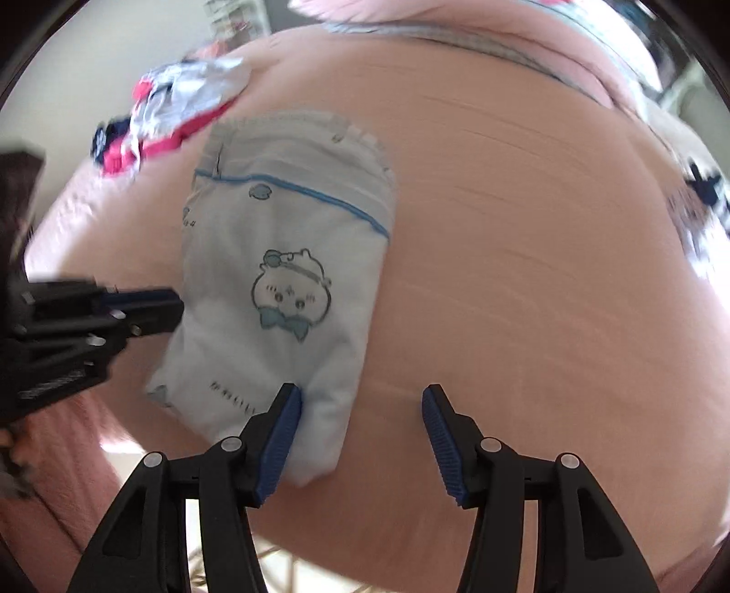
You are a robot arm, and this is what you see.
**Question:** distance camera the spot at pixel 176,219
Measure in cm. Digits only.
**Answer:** 20.3

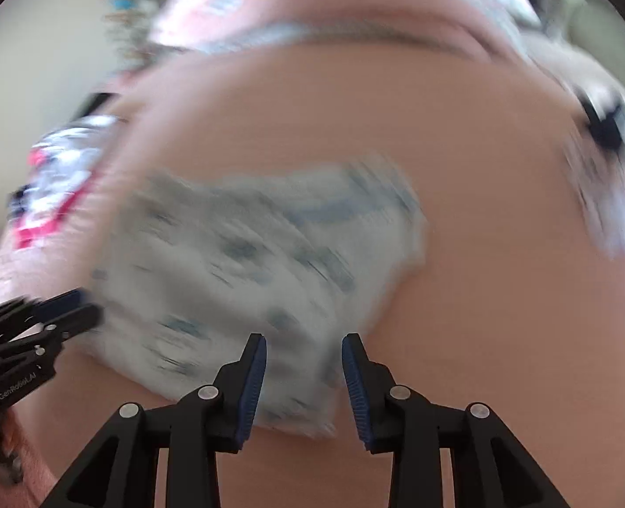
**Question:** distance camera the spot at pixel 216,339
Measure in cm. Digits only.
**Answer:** 15.1

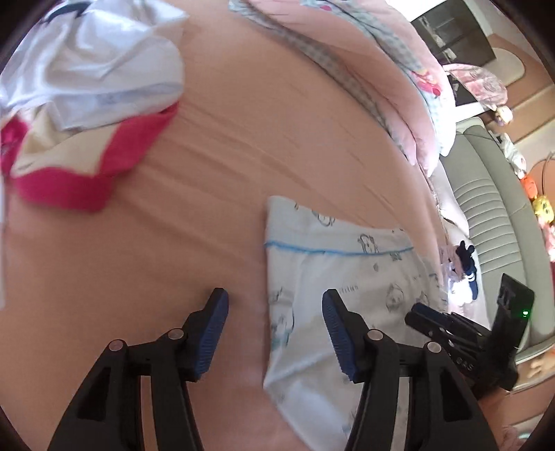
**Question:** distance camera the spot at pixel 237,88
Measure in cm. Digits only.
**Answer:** 21.3

